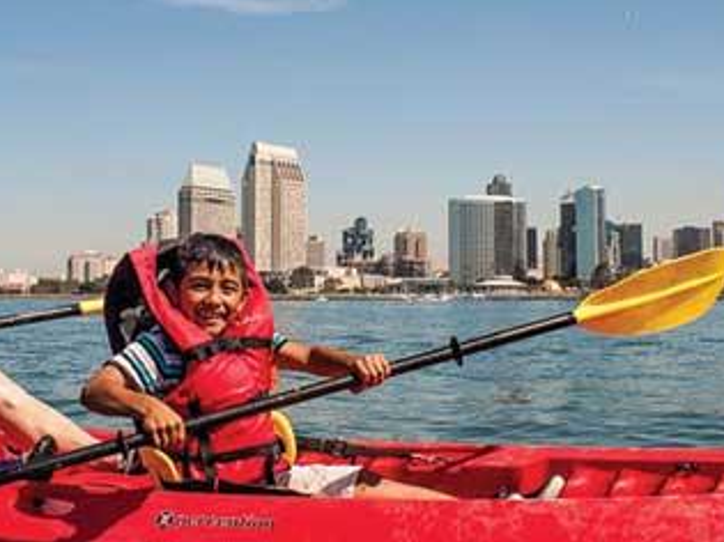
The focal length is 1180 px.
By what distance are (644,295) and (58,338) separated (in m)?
28.8

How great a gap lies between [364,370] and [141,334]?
3.14 feet

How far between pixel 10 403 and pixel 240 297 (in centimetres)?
121

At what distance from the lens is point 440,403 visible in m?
14.8

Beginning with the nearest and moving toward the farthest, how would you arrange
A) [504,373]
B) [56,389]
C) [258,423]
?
[258,423] → [56,389] → [504,373]

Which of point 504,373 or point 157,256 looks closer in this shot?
point 157,256

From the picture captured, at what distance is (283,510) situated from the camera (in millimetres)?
4533

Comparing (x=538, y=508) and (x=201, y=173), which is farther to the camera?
(x=201, y=173)

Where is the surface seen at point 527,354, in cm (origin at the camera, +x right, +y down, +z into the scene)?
(350, 178, 2508)

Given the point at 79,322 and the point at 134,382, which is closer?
the point at 134,382

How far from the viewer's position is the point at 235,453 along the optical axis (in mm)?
4979

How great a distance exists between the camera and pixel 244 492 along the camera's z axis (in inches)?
190

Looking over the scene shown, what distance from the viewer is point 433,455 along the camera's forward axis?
6318mm

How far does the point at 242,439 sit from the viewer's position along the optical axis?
197 inches

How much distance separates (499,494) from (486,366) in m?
15.3

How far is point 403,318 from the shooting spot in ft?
211

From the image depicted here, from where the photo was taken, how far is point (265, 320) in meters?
5.03

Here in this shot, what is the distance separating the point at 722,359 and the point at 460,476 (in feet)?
59.0

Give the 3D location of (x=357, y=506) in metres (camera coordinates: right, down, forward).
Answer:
(-0.02, 0.90, 4.49)

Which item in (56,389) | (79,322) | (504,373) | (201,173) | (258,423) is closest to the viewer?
(258,423)

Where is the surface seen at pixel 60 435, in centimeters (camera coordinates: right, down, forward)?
(-133, 73, 515)

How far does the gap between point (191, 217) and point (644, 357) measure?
15587mm

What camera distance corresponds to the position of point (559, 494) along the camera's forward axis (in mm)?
5645
